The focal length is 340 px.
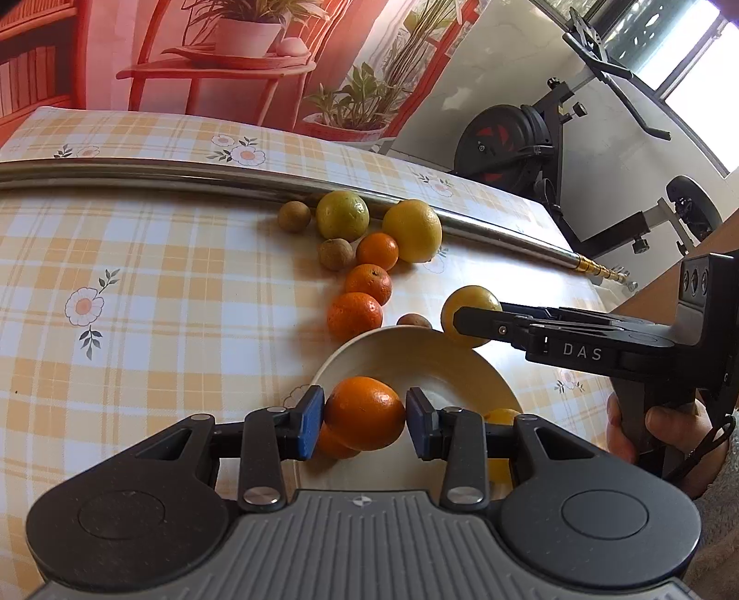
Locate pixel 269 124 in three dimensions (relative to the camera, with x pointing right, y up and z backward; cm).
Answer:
(-23.1, 46.6, -74.2)

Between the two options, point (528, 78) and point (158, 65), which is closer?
point (158, 65)

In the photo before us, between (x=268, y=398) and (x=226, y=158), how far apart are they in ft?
0.820

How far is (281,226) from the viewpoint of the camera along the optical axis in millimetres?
285

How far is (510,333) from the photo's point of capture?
0.600 ft

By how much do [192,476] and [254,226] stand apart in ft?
0.820

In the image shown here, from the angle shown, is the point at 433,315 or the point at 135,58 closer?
the point at 433,315

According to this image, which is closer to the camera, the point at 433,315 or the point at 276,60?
the point at 433,315

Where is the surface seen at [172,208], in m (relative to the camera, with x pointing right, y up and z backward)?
(-0.162, 0.089, -0.252)

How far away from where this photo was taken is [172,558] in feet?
0.126

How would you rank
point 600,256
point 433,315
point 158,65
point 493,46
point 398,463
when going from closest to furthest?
point 398,463
point 433,315
point 158,65
point 600,256
point 493,46

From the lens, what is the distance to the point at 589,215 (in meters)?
1.109

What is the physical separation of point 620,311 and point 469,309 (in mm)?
536

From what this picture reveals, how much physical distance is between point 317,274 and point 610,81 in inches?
52.17

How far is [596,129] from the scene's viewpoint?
101.8cm

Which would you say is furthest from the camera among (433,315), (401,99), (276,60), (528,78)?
(528,78)

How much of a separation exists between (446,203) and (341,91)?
597mm

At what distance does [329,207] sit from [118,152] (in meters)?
0.232

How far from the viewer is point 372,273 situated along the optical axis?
0.870 feet

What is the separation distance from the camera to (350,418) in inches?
5.18

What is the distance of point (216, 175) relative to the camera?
26.0 centimetres

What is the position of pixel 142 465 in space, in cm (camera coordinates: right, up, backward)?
(-5.0, -3.5, -6.1)

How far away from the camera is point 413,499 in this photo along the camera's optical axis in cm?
5.8
